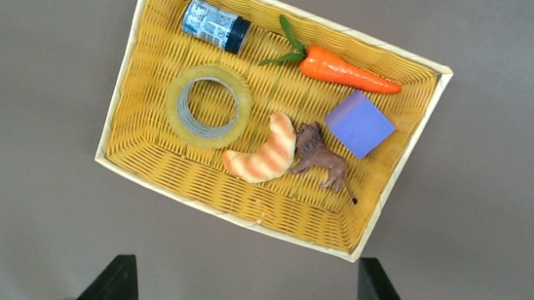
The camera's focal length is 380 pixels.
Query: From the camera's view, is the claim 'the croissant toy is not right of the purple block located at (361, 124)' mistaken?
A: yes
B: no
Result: B
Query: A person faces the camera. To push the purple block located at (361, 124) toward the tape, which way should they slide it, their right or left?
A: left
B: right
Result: B
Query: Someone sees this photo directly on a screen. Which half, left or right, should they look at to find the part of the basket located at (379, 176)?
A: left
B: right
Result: B
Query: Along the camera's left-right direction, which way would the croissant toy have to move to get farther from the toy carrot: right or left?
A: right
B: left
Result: B
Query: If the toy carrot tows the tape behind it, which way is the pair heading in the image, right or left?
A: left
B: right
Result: B
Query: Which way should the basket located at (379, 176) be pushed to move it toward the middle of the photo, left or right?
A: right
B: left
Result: B
